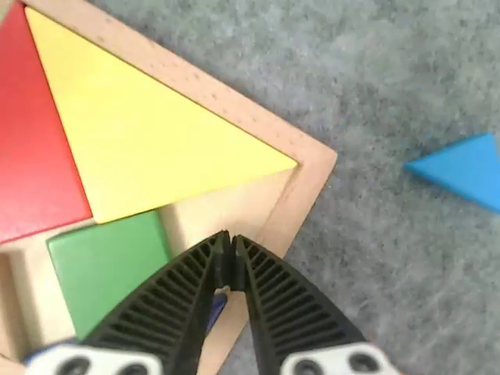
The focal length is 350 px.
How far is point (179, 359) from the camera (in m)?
0.079
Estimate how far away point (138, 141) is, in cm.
11.9
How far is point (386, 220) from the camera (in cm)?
14.0
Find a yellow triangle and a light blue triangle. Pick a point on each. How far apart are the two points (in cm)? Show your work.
Yellow triangle: pixel (150, 148), depth ≈ 11.9 cm
Light blue triangle: pixel (466, 167), depth ≈ 13.4 cm
Gap in the image plane ≈ 11.5 cm
Depth gap = 13.4 - 11.9 = 1.5 cm
Total distance = sqrt(gap in the image plane^2 + depth gap^2) = sqrt(11.5^2 + 1.5^2) = 11.6 cm
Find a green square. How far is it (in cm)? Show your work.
Location: (103, 261)
Edges: (61, 289), (169, 254)
Size in the image = sqrt((169 - 61)^2 + (289 - 254)^2) = 114 px
Real size ≈ 3.7 cm
Depth = focal length * real size / size in the image = 350 * 3.7 / 114 = 11.4 cm
